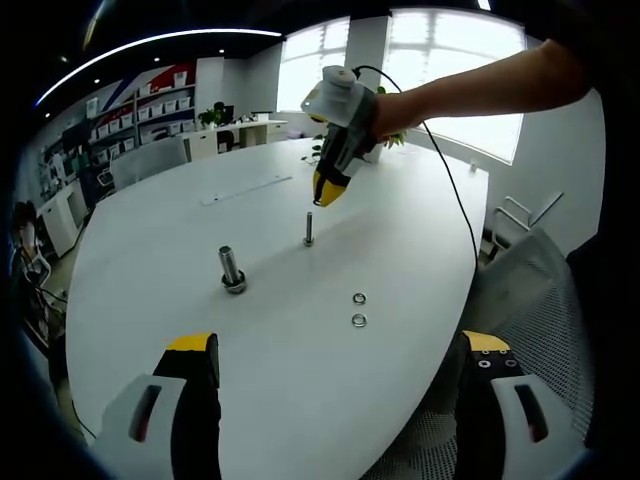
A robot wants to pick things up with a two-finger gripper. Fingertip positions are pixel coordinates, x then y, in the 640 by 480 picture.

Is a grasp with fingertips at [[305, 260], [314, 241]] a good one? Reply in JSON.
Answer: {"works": false, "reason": "misses"}

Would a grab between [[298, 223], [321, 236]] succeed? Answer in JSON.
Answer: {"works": true}

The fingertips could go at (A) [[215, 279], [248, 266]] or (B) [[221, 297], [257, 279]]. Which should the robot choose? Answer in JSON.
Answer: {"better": "A", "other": "misses"}

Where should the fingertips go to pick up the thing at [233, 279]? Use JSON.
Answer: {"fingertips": [[215, 273], [244, 265]]}

